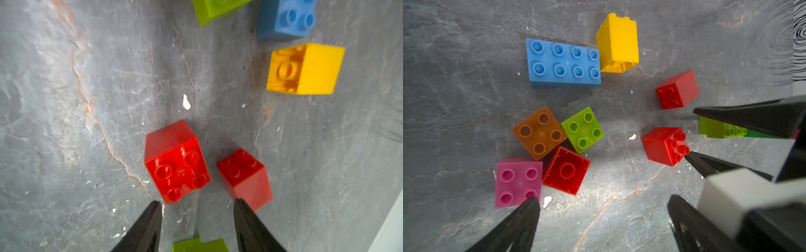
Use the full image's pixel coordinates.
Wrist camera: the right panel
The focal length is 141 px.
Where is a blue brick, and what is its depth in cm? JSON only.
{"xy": [563, 62], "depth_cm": 12.4}
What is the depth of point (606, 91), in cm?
16.3
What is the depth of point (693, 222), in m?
0.070
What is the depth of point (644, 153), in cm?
19.0
